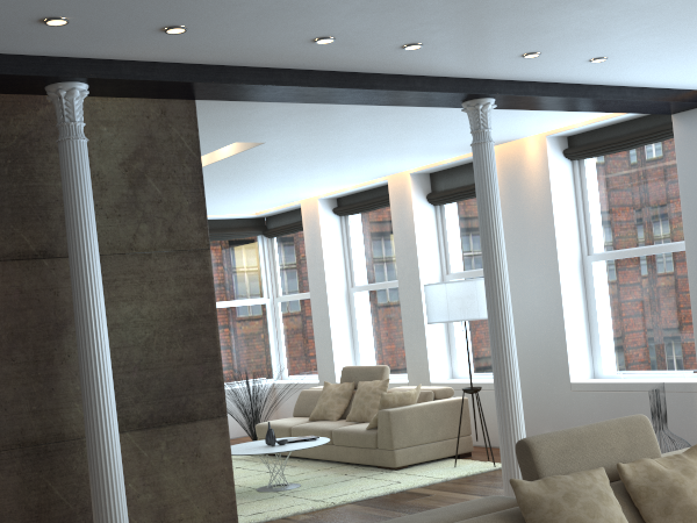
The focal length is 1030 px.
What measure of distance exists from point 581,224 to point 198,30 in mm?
5755

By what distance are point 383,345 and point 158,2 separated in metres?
8.39

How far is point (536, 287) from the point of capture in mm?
10039

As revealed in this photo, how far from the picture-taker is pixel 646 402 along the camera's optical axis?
9.04 metres

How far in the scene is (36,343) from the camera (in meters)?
5.48

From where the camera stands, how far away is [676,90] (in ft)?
26.7

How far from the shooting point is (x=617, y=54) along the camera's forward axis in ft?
21.9

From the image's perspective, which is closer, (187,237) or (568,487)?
(568,487)

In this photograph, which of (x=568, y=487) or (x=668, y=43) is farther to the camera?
(x=668, y=43)

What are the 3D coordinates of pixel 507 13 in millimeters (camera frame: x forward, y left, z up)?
(5442, -814, 1275)

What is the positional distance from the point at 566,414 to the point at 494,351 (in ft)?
9.96

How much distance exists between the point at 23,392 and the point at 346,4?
262cm

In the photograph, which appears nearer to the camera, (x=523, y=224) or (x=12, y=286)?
(x=12, y=286)

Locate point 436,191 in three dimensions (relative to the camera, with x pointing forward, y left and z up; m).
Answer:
(11.61, -0.97, 0.78)

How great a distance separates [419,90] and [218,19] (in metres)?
2.00

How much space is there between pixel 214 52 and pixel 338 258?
25.1 feet

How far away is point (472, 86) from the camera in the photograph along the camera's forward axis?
22.7 ft

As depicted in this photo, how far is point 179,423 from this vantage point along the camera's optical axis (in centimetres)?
592

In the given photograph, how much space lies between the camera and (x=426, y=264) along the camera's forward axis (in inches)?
454

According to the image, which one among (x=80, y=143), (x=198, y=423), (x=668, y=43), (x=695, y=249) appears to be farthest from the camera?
(x=695, y=249)

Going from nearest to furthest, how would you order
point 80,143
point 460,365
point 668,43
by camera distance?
point 80,143
point 668,43
point 460,365

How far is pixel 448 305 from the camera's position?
9.25 meters

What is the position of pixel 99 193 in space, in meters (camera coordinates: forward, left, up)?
(5.78, 1.41, 0.38)
